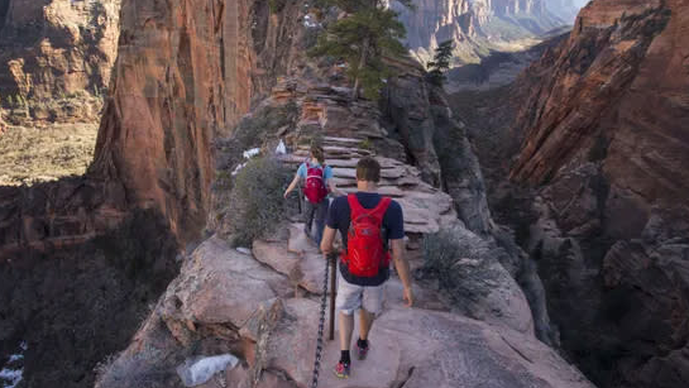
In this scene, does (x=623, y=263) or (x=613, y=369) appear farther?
(x=623, y=263)

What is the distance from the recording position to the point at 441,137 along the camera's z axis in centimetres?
1598

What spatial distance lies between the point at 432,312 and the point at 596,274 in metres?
19.7

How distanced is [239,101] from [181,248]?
15288mm

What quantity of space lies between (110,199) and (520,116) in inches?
1578

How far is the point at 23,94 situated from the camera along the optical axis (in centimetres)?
5430

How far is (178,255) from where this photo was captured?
2722cm

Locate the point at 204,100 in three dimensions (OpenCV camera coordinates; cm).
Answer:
(-943, -627, 2297)

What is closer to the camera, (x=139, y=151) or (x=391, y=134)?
(x=391, y=134)

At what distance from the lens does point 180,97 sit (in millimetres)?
25230

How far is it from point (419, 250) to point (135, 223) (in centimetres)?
3364

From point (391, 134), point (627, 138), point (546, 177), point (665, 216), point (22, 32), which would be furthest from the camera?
point (22, 32)

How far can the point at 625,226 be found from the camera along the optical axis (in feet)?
65.9

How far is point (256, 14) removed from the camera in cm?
1690

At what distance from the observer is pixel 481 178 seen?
16848 mm

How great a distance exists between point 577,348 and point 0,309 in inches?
1479

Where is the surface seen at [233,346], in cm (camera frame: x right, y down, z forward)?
(-119, 162, 371)

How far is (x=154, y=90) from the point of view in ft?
88.7

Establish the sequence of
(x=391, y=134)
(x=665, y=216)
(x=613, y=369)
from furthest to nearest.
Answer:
(x=665, y=216) > (x=613, y=369) > (x=391, y=134)

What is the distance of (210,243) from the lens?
549cm

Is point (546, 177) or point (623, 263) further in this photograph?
point (546, 177)

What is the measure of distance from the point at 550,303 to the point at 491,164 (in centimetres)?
1730

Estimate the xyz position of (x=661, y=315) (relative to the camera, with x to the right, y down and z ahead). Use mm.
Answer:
(12959, 4960, 15472)
